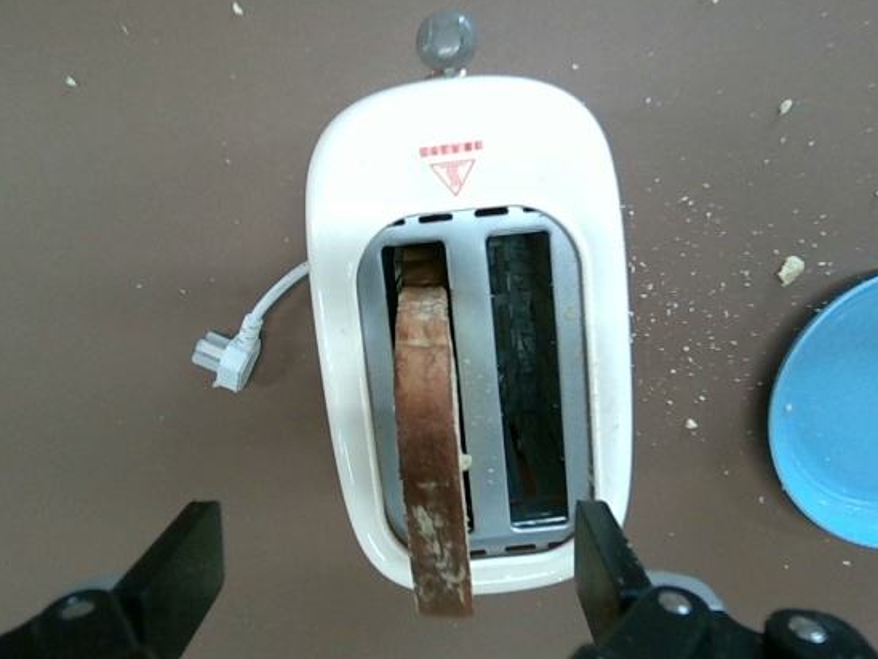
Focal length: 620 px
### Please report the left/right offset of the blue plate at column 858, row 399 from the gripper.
From here, 29.5 centimeters to the right.

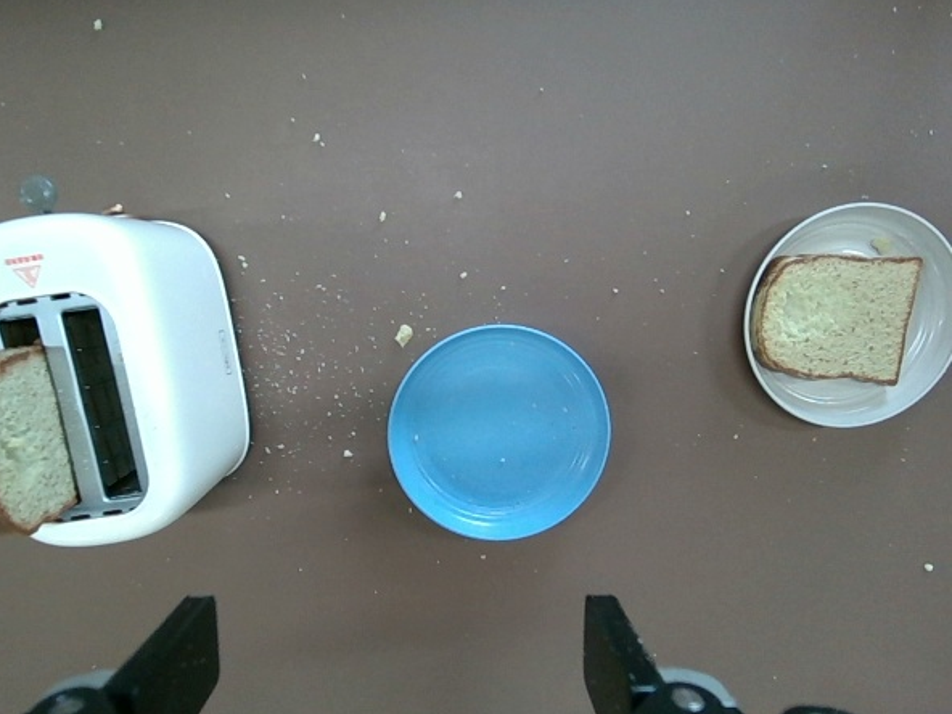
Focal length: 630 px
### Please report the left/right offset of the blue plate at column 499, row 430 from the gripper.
From here, 6.1 centimeters to the right.

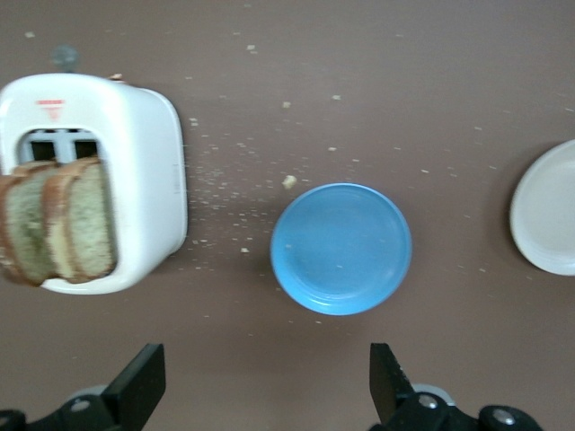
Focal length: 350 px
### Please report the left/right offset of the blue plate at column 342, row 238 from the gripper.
From here, 8.6 centimeters to the right.

